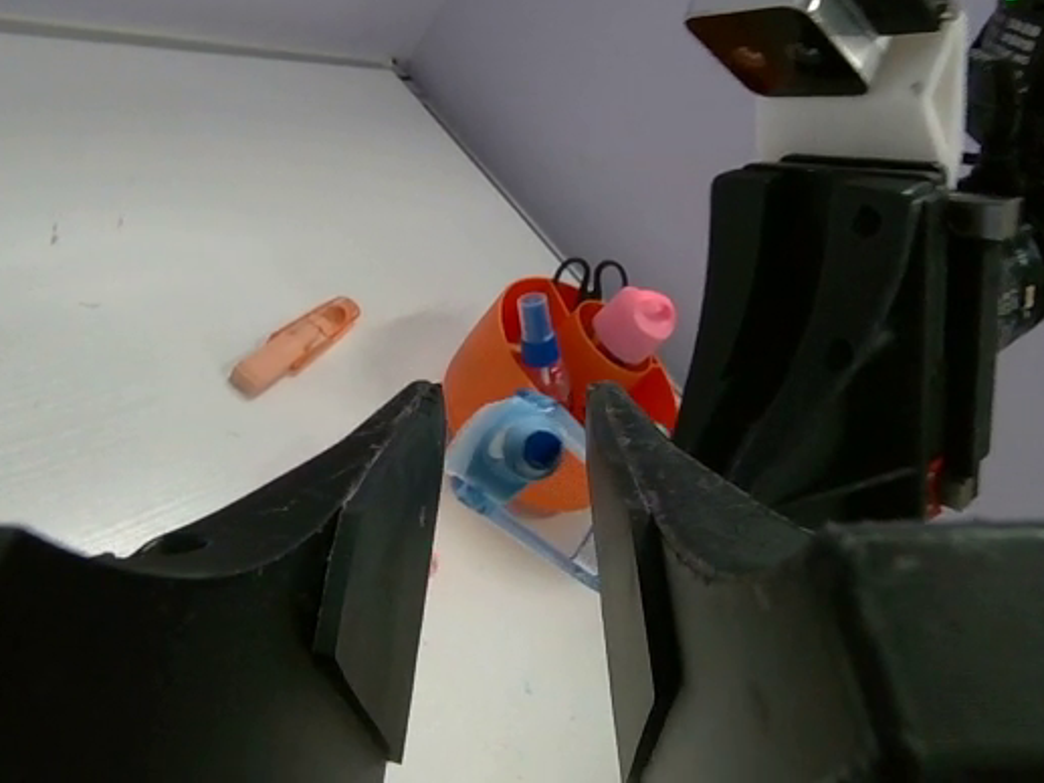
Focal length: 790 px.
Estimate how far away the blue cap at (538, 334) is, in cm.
47.2
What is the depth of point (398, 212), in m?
0.684
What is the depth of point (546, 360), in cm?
46.3
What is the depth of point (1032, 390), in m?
0.664
